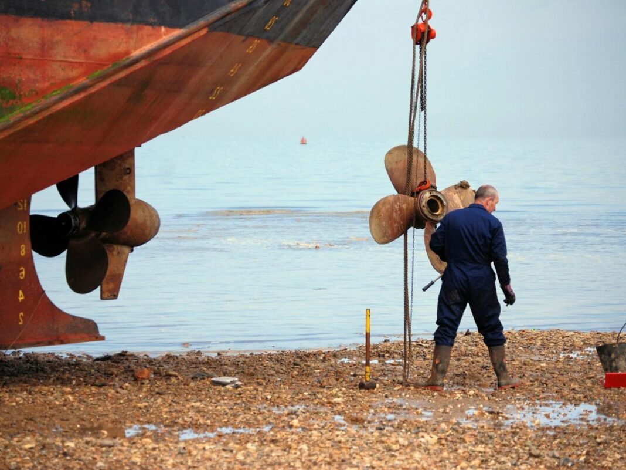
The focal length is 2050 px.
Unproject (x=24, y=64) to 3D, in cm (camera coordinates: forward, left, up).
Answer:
(1615, 228, 135)

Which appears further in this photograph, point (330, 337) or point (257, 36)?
point (330, 337)

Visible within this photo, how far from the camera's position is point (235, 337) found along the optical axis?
1057 inches

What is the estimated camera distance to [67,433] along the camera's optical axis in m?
15.0

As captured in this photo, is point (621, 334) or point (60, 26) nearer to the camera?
point (60, 26)

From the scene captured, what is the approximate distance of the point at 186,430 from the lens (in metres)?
15.3

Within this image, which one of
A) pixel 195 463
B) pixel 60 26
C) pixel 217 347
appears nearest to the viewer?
pixel 195 463

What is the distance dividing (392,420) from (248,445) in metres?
2.12

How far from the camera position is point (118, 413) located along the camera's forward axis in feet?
53.5

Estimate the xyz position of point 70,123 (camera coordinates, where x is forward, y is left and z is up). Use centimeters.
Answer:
(1690, 200, 92)

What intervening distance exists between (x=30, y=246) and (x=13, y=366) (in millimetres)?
2208

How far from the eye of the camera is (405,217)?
2008cm

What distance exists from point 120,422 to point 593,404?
423cm

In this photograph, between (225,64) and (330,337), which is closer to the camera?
(225,64)

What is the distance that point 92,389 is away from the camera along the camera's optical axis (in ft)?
59.6

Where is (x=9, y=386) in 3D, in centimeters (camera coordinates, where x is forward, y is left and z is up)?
(1848, 274, -137)

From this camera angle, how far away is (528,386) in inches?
744

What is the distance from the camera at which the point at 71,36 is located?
53.7 feet

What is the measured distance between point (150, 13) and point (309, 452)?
178 inches

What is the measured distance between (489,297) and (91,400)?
361cm

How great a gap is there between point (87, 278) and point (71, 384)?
2244 millimetres

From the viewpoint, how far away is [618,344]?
61.8 feet

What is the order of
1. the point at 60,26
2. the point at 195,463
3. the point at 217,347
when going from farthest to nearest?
the point at 217,347
the point at 60,26
the point at 195,463
